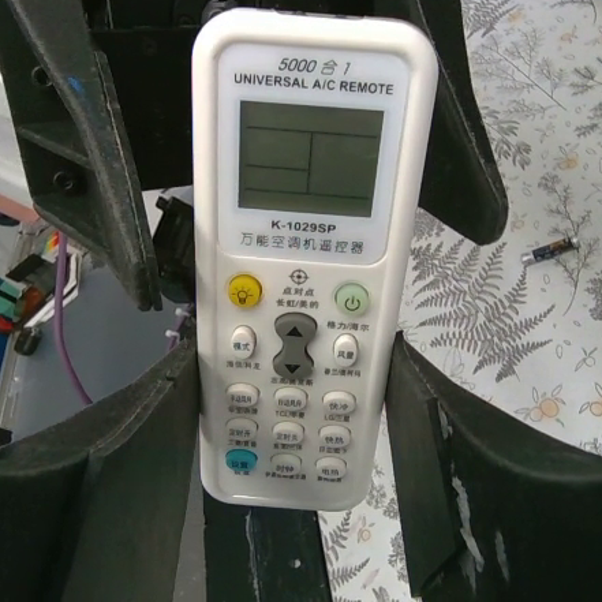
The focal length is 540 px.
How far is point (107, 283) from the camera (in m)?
0.833
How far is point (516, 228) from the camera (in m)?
0.442
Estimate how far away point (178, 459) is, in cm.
11.2
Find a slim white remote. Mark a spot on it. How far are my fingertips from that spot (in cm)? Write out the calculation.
Where the fingertips would meet: at (295, 349), depth ≈ 14.9 cm
Slim white remote: at (314, 104), depth ≈ 10.8 cm
Forward = object depth - fingertip depth = 10.8 - 14.9 = -4.1 cm
Right of the fingertips ≈ 0.4 cm
Down from the fingertips ≈ -5.4 cm
Straight-line distance = √(forward² + right² + down²) = √((-4.1)² + 0.4² + (-5.4)²) = 6.8 cm
